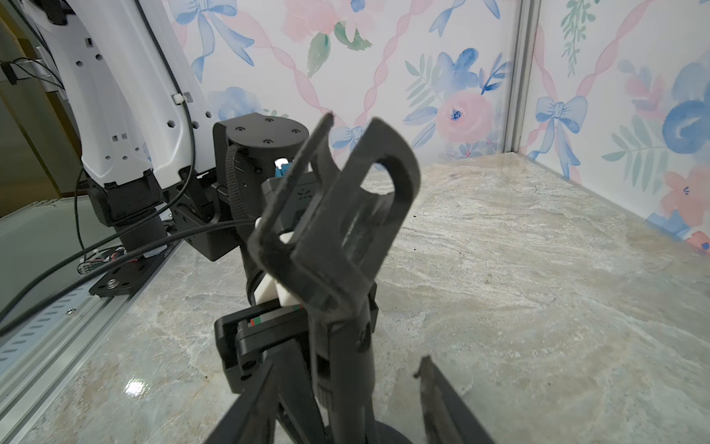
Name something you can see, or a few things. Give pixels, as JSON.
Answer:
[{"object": "thin rod", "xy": [347, 372]}, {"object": "C-shaped clip", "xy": [360, 205]}]

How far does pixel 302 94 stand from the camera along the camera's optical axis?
0.65 metres

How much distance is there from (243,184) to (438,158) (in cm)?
65.6

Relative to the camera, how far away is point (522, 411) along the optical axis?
225 mm

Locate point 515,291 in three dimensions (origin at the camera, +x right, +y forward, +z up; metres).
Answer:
(0.181, 0.325, -0.073)

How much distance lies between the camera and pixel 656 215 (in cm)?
41.1

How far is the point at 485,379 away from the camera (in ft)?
0.81

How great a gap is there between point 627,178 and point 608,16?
0.24m

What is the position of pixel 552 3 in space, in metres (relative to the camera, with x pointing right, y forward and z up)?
(0.390, 0.553, 0.402)

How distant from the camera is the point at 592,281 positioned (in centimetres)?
32.5

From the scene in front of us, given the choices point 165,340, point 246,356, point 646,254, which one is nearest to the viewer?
point 246,356

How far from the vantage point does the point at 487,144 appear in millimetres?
749

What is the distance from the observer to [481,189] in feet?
1.79

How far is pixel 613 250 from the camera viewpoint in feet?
1.19

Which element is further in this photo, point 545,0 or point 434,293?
point 545,0

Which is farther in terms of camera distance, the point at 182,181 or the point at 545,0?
the point at 545,0

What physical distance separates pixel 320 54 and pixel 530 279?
572mm

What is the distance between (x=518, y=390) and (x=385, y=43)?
0.63 m
